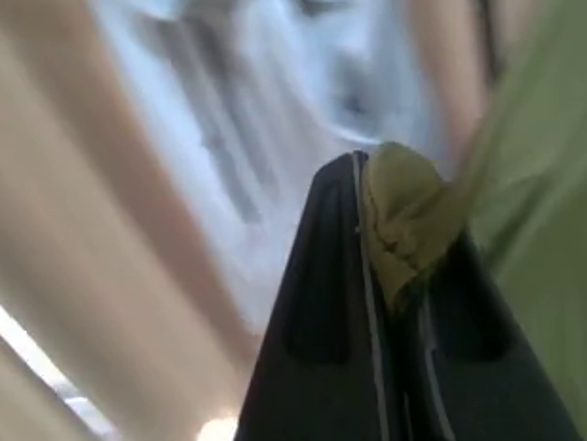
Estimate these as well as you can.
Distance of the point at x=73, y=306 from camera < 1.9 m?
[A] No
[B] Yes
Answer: [B] Yes
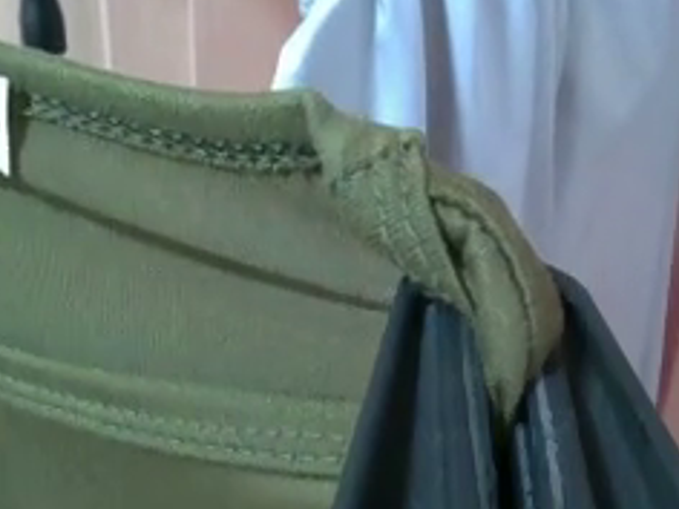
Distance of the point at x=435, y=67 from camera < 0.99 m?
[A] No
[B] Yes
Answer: [B] Yes
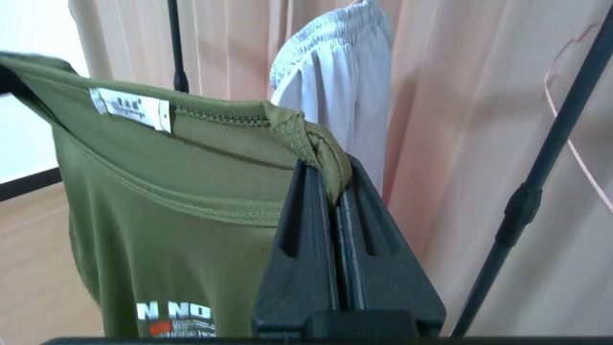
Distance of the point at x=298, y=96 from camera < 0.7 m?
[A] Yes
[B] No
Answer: [A] Yes
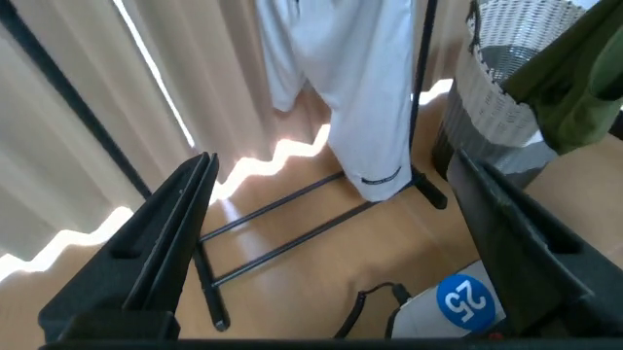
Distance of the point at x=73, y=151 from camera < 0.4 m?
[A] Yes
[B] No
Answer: [B] No
